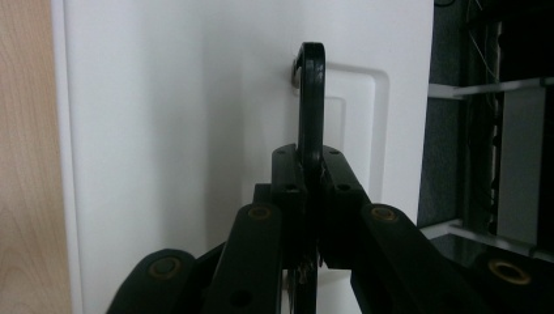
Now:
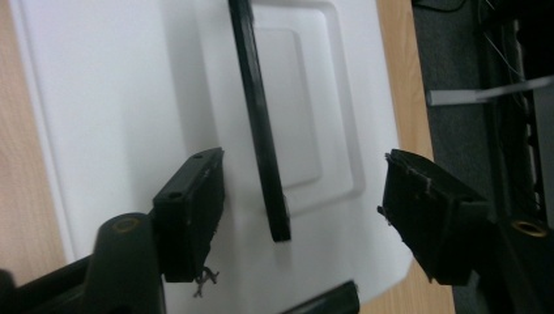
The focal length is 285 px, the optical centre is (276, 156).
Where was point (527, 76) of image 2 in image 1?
[501, 78]
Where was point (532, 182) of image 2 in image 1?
[491, 179]
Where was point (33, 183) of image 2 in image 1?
[20, 91]
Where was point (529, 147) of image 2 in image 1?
[493, 147]
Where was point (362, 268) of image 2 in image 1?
hidden
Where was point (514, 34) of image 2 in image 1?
[496, 37]
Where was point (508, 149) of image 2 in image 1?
[475, 147]
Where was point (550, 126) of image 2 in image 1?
[514, 127]
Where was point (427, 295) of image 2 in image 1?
hidden
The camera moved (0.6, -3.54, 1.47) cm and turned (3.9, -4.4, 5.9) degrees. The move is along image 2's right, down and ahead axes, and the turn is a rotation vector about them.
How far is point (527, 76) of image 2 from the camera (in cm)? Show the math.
Match in image 1: (501, 78)
Lens distortion: small
Without the rotation = (501, 78) rotated by (-3.9, 4.4, -5.9) degrees = (525, 69)
Parallax in y = 69 - 76 = -7 px, too small to triangulate
Estimated depth: about 151.0 cm
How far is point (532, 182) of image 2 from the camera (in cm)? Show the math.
Match in image 1: (491, 179)
Lens distortion: small
Without the rotation = (491, 179) rotated by (-3.9, 4.4, -5.9) degrees = (531, 176)
Parallax in y = 176 - 182 = -6 px, too small to triangulate
Estimated depth: about 162.4 cm
